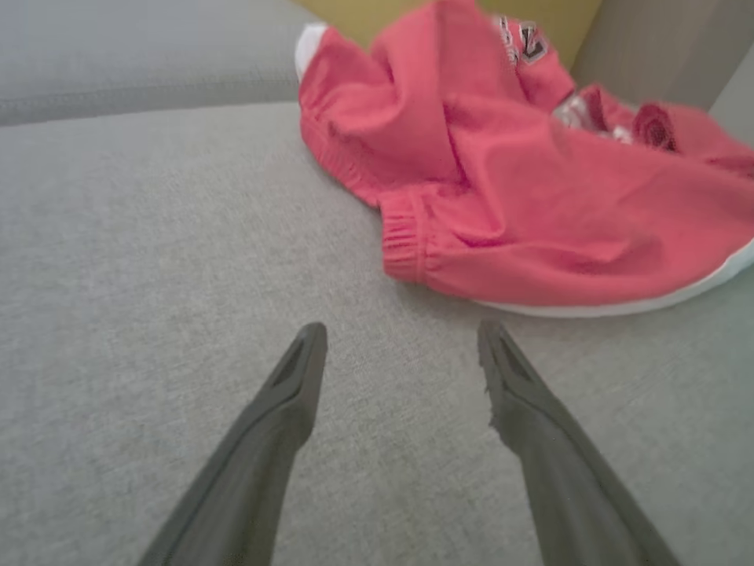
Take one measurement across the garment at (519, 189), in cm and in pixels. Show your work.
True size: about 23.6 cm
Edge pixels: (316, 51), (682, 300)
Size in pixels = sqrt((682 - 316)^2 + (300 - 51)^2) = 443 px
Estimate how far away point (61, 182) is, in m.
0.192
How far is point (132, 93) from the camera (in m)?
0.391
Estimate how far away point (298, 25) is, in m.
0.574
